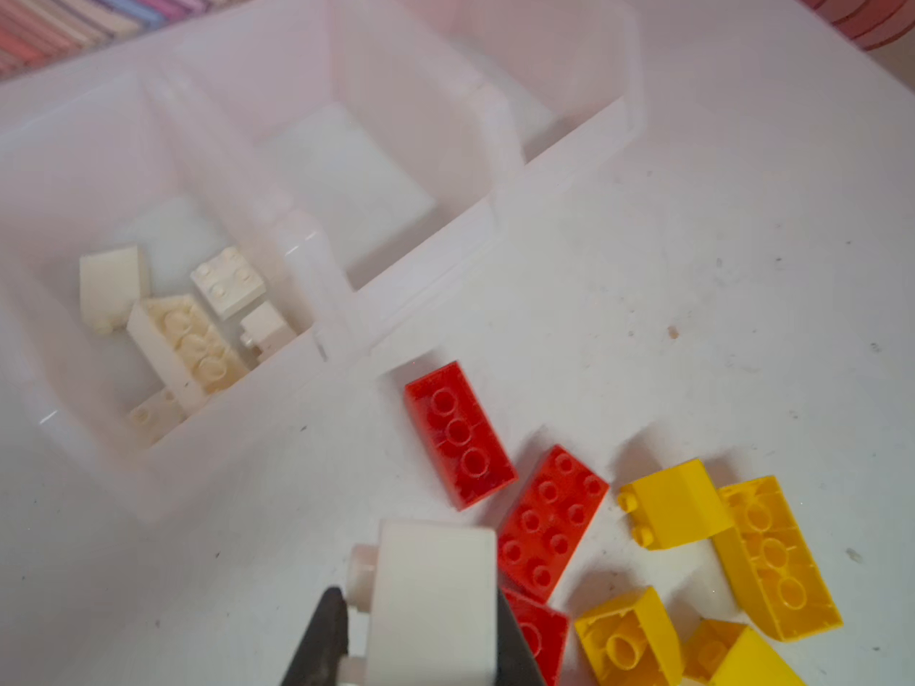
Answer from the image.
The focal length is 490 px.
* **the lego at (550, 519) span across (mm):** 34
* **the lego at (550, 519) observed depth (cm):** 24
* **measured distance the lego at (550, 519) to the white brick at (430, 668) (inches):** 7
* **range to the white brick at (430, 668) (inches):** 3
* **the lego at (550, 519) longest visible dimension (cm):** 7
